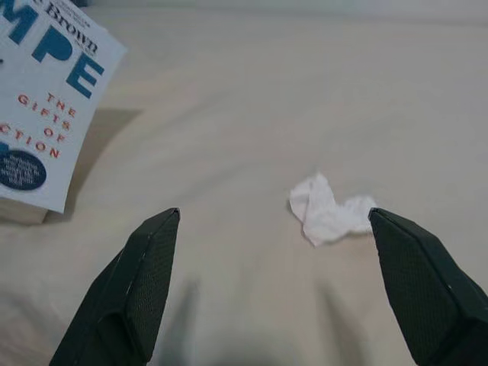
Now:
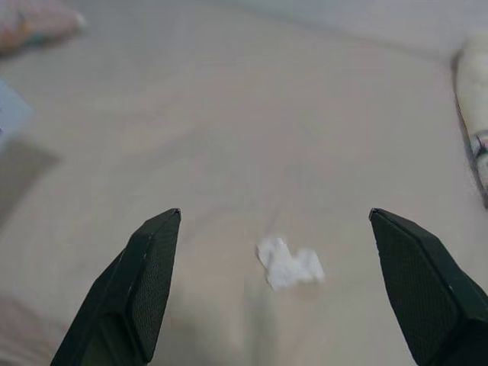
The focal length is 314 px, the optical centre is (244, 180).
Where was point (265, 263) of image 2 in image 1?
[301, 215]
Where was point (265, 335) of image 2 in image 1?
[307, 305]
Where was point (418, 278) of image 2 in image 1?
on the gripper
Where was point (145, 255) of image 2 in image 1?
on the gripper
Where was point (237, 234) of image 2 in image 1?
[260, 188]
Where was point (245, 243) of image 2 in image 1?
[271, 197]
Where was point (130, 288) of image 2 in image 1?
on the gripper
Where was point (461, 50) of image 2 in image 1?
out of view
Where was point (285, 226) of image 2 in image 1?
[324, 177]
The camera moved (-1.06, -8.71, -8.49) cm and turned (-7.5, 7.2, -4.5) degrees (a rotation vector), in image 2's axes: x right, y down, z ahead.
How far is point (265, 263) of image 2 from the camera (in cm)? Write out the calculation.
Match in image 1: (301, 215)
Lens distortion: small
With the camera's turn undone = (301, 215) rotated by (7.5, -7.2, 4.5) degrees = (259, 176)
Parallax in y = 176 - 263 = -87 px
Pixels from centre = 176 - 180 = -4 px
Depth = (focal length * move down - pixels from centre * move ahead) / parallax = (314 * (-8.71) - (-4) * (-8.49)) / (-87) = (-2734.94 - 33.96) / (-87) = -2768.9 / (-87) = 31.8 cm
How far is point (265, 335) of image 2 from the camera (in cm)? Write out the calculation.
Match in image 1: (307, 305)
Lens distortion: small
With the camera's turn undone = (307, 305) rotated by (7.5, -7.2, 4.5) degrees = (257, 261)
Parallax in y = 261 - 335 = -74 px
Pixels from centre = 261 - 180 = 81 px
Depth = (focal length * move down - pixels from centre * move ahead) / parallax = (314 * (-8.71) - 81 * (-8.49)) / (-74) = (-2734.94 - (-687.69)) / (-74) = -2047.25 / (-74) = 27.7 cm
